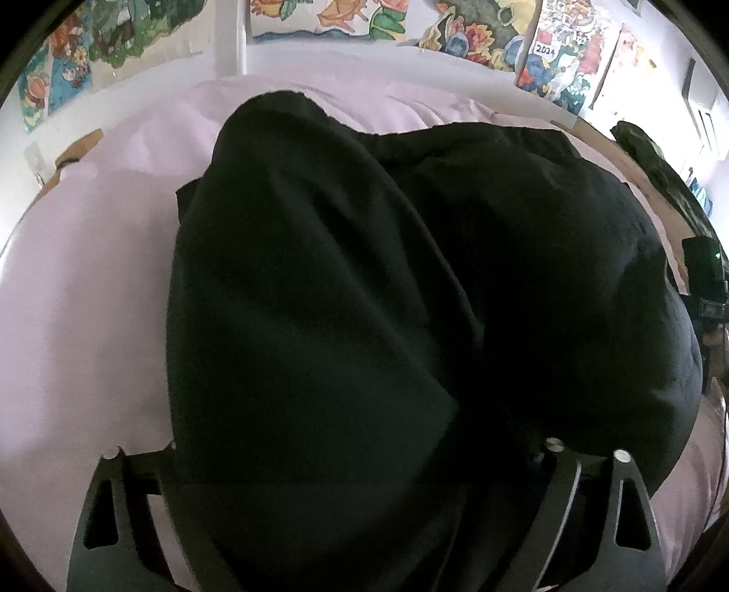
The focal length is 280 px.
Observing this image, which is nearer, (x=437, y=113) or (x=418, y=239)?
(x=418, y=239)

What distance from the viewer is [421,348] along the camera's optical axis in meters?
0.095

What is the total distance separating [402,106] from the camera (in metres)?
0.301

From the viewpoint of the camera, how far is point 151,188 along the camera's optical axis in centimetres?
14.7

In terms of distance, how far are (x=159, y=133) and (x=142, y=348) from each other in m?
0.207

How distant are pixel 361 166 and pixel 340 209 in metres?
0.021

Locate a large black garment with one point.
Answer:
[364,296]

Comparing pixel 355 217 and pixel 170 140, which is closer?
pixel 355 217

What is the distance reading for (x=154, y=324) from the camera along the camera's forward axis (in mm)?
115

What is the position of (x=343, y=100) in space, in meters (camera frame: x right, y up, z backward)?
(-0.025, 0.245, -0.262)

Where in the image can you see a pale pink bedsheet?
(82, 283)

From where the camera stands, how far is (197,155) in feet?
0.556

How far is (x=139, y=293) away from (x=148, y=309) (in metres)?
0.013

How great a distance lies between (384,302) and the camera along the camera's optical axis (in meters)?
0.092

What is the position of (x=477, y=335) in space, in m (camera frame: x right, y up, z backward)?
(0.041, -0.010, -0.095)

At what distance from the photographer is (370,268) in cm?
9.2

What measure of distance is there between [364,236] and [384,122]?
266 millimetres

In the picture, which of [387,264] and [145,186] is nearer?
[387,264]

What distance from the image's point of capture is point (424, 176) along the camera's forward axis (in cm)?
10.9
